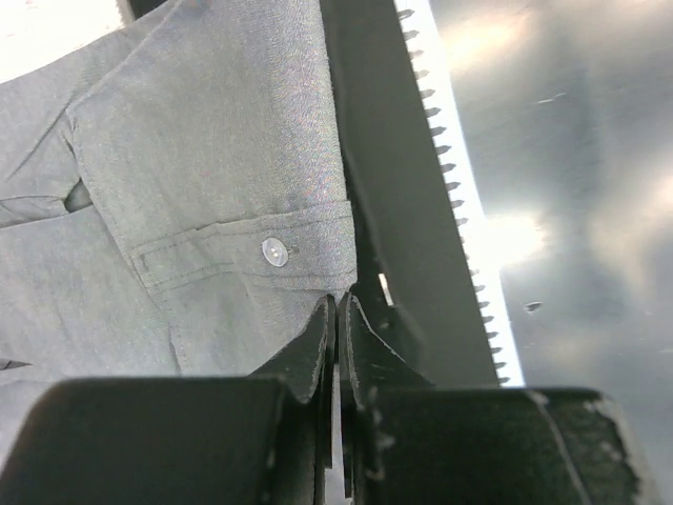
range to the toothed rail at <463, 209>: 0.244 meters
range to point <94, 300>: 0.267 meters
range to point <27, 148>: 0.251 meters
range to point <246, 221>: 0.202 meters
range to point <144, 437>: 0.031 meters
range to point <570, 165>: 0.236 meters
